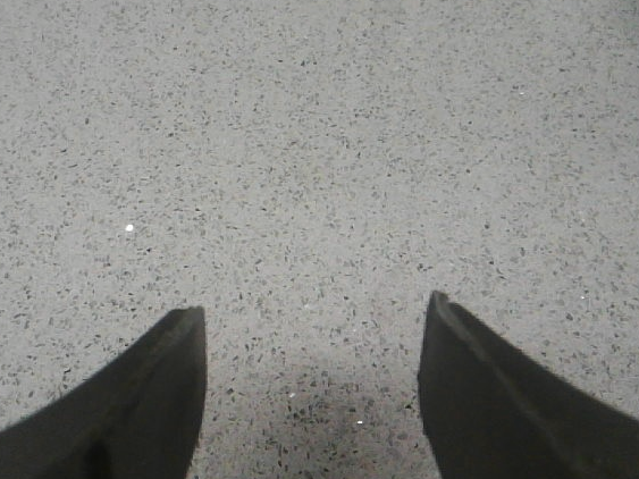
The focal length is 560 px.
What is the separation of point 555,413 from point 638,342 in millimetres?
205

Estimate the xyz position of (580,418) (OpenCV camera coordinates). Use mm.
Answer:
(34, 23, 76)

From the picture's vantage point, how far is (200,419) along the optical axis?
116mm

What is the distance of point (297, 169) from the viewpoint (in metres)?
0.29

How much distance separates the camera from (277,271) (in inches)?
10.44

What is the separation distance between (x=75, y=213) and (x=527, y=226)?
0.23 meters

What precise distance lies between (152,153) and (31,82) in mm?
93

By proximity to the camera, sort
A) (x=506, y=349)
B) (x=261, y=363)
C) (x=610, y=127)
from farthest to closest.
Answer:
(x=610, y=127) > (x=261, y=363) > (x=506, y=349)

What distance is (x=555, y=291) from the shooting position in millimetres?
260

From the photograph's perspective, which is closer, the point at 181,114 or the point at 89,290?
the point at 89,290

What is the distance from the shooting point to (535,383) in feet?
0.28

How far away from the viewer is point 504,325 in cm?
25.3

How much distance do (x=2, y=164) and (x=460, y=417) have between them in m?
0.28

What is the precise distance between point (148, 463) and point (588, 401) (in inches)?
2.57

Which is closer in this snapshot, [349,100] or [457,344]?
[457,344]

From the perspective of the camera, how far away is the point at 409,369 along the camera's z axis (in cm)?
24.5

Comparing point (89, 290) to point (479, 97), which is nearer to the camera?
point (89, 290)

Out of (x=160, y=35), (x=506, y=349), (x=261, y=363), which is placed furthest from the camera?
(x=160, y=35)

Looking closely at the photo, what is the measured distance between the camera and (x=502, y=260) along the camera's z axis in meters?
0.27

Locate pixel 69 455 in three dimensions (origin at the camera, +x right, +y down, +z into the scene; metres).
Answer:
(-0.029, 0.025, 0.067)

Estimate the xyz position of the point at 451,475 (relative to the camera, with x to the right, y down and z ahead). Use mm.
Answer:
(24, 42, 104)

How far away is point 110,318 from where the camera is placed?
25.5 cm

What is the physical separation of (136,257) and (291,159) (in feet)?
0.30
